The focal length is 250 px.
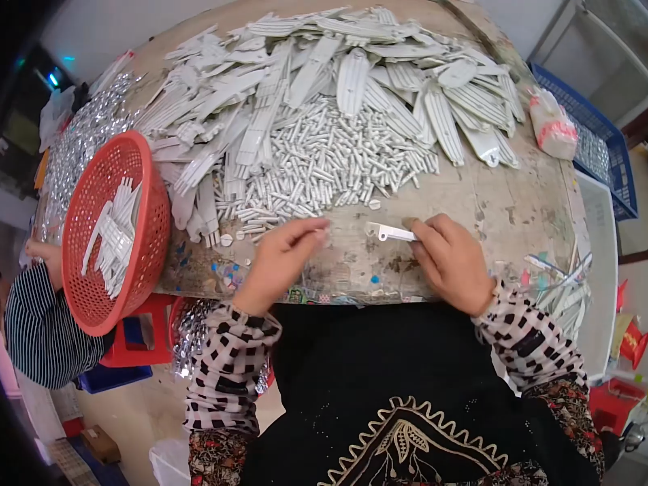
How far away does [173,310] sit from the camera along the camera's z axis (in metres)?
0.897

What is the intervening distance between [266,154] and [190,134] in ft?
0.498

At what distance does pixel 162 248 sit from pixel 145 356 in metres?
1.558

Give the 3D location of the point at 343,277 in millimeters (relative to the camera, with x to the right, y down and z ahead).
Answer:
(29, 51, 372)

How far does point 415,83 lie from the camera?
367mm

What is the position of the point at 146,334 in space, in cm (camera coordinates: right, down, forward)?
(-115.9, 56.1, 121.0)

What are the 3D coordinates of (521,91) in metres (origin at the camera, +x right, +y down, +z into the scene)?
(0.485, -0.400, 0.395)

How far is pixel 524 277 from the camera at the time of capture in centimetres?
32.5

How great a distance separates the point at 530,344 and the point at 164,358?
1.684 metres

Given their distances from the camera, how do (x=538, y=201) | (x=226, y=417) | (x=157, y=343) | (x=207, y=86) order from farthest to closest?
1. (x=157, y=343)
2. (x=207, y=86)
3. (x=538, y=201)
4. (x=226, y=417)

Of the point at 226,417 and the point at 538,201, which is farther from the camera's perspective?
the point at 538,201

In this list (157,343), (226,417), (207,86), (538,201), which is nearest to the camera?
(226,417)

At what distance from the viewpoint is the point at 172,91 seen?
494 mm

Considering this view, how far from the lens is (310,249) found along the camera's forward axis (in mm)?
304

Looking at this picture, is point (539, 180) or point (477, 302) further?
point (539, 180)

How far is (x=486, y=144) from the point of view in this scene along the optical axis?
1.190 ft

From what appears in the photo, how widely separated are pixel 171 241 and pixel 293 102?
34.9cm

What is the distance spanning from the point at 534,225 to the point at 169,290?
28.10 inches

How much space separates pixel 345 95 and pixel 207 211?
0.317 metres

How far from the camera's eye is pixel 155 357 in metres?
1.238

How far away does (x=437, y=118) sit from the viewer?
0.377 m

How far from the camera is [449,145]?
37.7 cm
